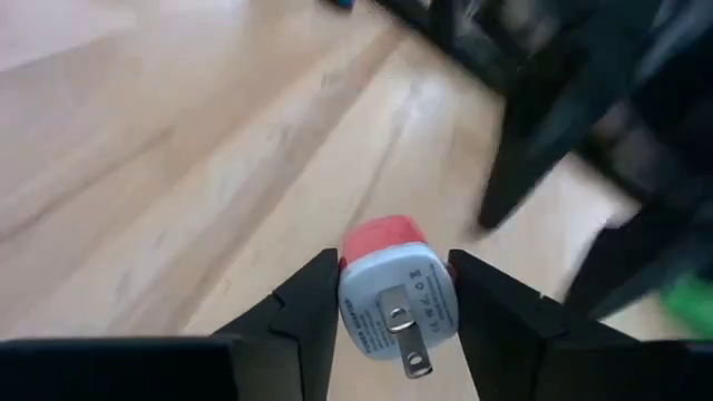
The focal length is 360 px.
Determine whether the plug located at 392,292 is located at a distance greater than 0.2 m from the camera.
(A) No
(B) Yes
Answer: A
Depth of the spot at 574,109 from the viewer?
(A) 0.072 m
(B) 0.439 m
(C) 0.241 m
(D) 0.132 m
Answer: D
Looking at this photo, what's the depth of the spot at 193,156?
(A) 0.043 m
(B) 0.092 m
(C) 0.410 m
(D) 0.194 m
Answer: D
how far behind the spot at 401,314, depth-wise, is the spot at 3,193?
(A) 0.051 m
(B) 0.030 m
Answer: A
